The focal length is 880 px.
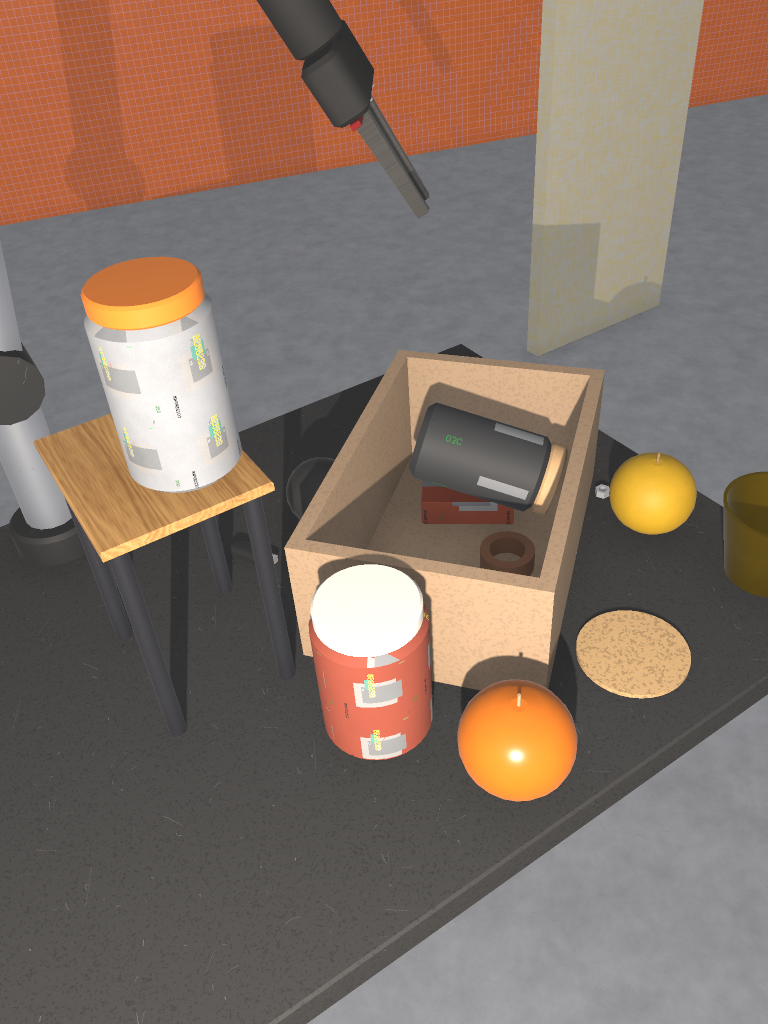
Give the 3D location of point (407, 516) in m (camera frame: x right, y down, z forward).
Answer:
(0.023, 0.004, 0.858)

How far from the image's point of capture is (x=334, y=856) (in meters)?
0.594

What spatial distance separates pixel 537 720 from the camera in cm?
58.0

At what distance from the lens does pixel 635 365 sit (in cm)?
233.5

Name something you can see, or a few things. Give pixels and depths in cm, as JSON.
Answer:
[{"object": "jar", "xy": [372, 660], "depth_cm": 57.9}]

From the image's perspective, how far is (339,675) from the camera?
59.1cm

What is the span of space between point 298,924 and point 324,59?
2.188ft

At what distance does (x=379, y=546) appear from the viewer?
827 millimetres

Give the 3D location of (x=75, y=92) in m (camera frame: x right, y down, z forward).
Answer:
(-1.126, -1.531, 3.225)

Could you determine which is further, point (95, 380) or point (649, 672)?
point (95, 380)

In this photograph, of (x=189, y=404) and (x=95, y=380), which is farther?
(x=95, y=380)

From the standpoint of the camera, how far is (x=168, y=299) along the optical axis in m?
0.501

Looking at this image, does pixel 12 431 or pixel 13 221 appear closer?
pixel 12 431

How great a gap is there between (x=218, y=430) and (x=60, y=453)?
13.9cm

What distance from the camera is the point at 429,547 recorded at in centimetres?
82.2

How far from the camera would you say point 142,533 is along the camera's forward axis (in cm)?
55.3

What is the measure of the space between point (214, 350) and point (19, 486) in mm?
349

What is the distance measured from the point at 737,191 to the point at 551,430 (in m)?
2.822
